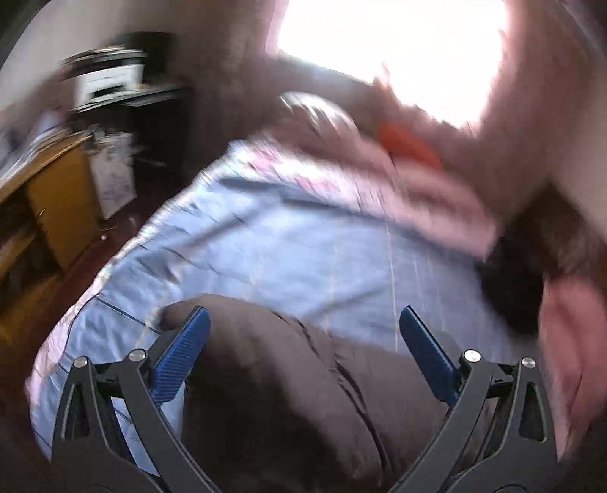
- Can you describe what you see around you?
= I'm in a bedroom, with my gripper's two fingers at the bottom of the view. A large bed fills the middle, with a dark grey-brown fabric item on it and a bright window behind it. Wooden furniture stands on the left, with a printer-like machine further back.
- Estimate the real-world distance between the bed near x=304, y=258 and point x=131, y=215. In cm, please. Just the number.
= 125
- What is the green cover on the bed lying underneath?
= The bed's cover is blue, not green; a dark grey-brown item lies on top of it.
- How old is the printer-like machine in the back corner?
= I can't tell its age from the photo.
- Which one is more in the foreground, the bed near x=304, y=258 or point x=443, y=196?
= bed near x=304, y=258
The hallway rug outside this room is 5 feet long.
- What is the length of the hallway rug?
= 5 feet.
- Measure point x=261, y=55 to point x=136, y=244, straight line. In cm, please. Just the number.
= 136
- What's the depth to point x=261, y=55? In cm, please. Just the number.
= 109
